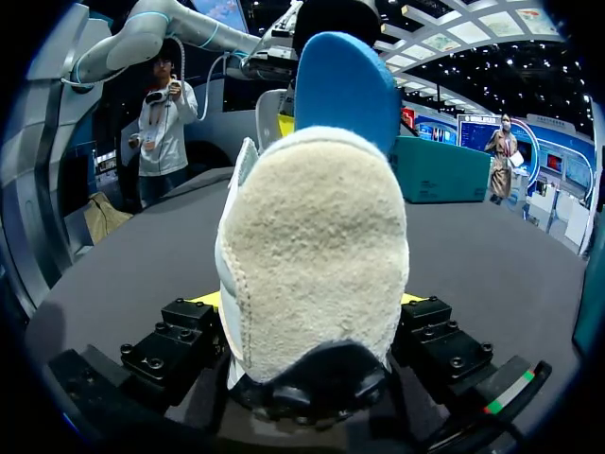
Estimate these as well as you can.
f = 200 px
Camera distance of pixel (214, 84)?
[A] 203 centimeters
[B] 399 centimeters
[A] 203 centimeters
Which would the camera see as farther away: pixel (320, 171) or pixel (197, 232)?
[A] pixel (197, 232)
[B] pixel (320, 171)
[A] pixel (197, 232)
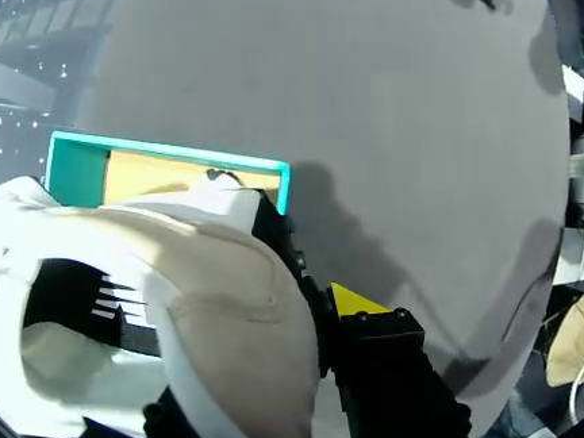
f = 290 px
Camera distance of pixel (364, 216)?
[A] 41 centimeters
[B] 60 centimeters
[A] 41 centimeters
